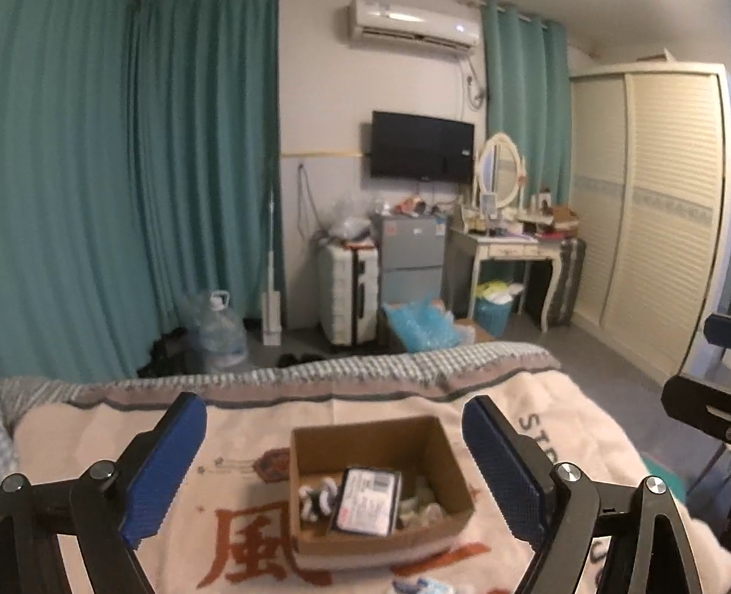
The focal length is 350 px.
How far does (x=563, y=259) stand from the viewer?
223.3cm

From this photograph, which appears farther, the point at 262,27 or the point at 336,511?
the point at 262,27

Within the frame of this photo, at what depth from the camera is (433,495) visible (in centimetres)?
46.2

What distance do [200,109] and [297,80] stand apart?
62.3 cm

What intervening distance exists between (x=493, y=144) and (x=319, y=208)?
1296mm

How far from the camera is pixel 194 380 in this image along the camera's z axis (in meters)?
0.68

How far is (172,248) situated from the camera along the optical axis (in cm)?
200.5

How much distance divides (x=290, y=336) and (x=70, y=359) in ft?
4.65

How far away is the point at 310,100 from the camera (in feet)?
6.28

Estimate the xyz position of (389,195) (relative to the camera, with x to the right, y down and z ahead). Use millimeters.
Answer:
(166, -660, 2220)

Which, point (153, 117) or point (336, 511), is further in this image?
point (153, 117)

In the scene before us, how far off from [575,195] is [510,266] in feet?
2.87

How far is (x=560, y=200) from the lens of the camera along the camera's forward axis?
97.46 inches

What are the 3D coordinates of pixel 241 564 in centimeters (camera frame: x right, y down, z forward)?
(-15.6, 36.1, 35.1)

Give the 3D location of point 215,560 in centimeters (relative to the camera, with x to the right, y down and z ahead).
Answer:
(-19.5, 36.2, 34.8)

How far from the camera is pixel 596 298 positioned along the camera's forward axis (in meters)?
2.31

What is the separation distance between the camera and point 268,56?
1.77 metres

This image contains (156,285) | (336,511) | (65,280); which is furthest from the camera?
(156,285)

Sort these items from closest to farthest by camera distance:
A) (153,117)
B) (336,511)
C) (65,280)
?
(336,511)
(65,280)
(153,117)

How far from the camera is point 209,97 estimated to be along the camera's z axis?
5.781ft

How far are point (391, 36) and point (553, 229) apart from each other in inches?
65.74

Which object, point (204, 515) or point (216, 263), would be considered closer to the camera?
point (204, 515)

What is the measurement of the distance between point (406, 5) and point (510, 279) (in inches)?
83.42
